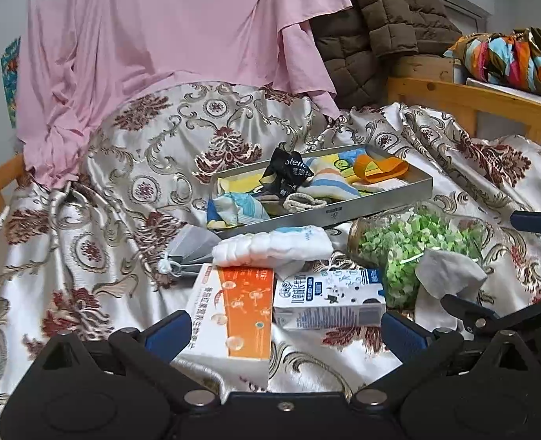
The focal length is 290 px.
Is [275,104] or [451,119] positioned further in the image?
[275,104]

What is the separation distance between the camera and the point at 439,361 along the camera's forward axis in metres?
0.07

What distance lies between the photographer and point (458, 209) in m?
0.40

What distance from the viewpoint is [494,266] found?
0.26 m

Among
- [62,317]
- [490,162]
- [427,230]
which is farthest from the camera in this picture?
[490,162]

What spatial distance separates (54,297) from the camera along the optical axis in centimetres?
22.1

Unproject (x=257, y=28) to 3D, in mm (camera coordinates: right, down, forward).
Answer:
(-58, -743, 960)

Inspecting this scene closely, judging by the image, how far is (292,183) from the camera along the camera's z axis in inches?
16.87

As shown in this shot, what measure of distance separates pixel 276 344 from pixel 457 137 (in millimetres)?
537

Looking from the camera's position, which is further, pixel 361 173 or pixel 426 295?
pixel 361 173

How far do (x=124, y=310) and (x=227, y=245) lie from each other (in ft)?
0.46

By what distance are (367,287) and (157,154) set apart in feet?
1.66

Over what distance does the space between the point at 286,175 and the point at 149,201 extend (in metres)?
0.27

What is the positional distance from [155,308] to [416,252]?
275 mm

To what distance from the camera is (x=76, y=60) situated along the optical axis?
2.581 feet

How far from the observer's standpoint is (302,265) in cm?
31.9

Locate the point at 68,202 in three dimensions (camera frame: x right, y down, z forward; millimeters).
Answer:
(-391, -41, 470)

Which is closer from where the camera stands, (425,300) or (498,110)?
(425,300)

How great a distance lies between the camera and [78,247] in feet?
1.10

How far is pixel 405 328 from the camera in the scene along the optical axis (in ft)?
0.35

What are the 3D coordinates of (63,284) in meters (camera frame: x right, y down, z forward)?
(-0.208, 0.059, 0.234)

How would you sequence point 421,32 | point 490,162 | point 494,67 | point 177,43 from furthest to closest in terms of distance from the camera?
point 177,43, point 421,32, point 494,67, point 490,162

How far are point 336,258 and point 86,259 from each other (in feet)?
1.06
